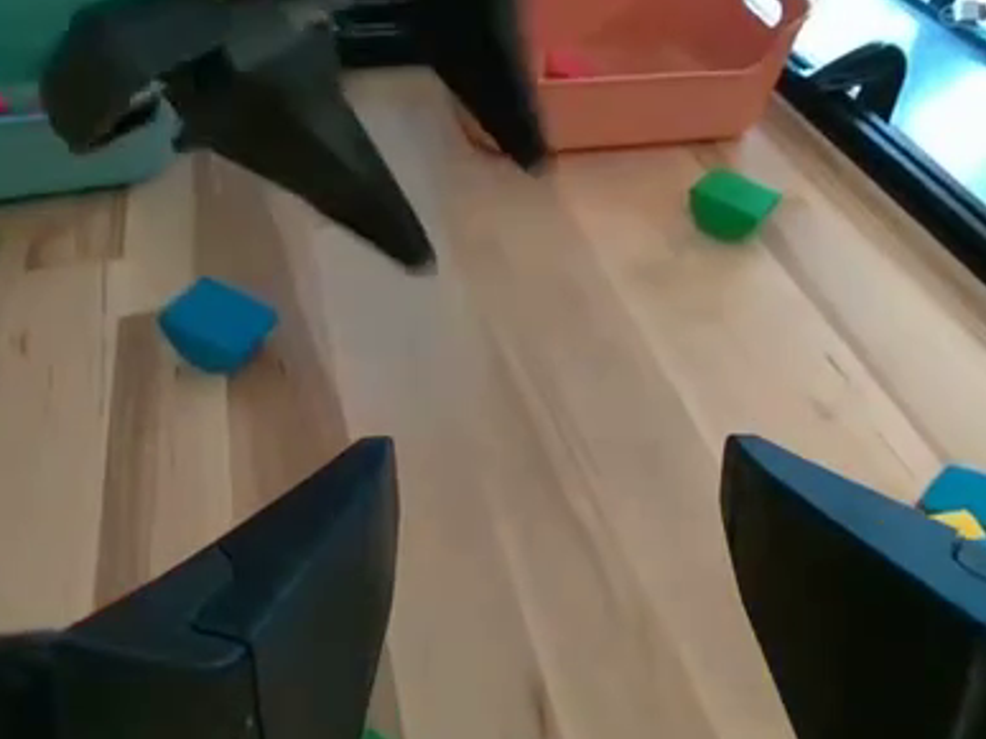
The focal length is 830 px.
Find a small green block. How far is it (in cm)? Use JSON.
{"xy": [735, 202], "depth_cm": 41.2}
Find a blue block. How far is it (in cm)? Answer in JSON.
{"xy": [217, 324], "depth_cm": 32.6}
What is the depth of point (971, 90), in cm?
248.3
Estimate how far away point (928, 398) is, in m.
0.347
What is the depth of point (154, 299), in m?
0.365
